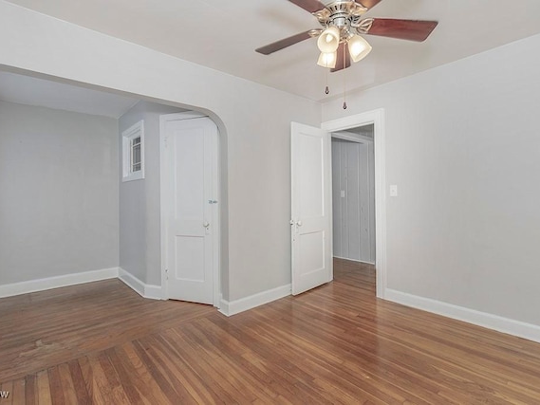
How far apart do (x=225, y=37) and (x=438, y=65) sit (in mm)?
2167

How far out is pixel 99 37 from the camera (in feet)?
6.86

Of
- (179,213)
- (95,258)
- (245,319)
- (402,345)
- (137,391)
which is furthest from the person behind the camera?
(95,258)

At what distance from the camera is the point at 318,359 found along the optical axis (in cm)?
213

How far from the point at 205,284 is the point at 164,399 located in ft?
5.07

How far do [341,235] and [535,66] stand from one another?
3.90 meters

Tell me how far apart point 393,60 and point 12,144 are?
4699 mm

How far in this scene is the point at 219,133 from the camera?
3.08 meters

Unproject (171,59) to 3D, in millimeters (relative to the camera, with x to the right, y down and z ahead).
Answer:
(-900, -1302, 2493)

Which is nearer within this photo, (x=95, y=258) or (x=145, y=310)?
(x=145, y=310)

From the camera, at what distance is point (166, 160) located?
334cm

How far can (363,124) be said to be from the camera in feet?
11.6

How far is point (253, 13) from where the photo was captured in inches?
77.3

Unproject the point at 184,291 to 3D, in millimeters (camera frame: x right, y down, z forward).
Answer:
(-1037, 1077, 3323)

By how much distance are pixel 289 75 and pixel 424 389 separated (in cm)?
294

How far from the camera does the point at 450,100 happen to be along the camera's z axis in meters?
2.85

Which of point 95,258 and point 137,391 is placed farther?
point 95,258

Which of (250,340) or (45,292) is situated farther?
(45,292)

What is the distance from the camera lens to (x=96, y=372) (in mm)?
1948

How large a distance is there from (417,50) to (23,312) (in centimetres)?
481

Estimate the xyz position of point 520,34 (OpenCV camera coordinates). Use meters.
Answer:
(2.06, -1.38, 2.37)

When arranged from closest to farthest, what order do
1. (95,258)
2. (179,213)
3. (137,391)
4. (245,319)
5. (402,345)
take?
(137,391) → (402,345) → (245,319) → (179,213) → (95,258)

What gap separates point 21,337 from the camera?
243 cm
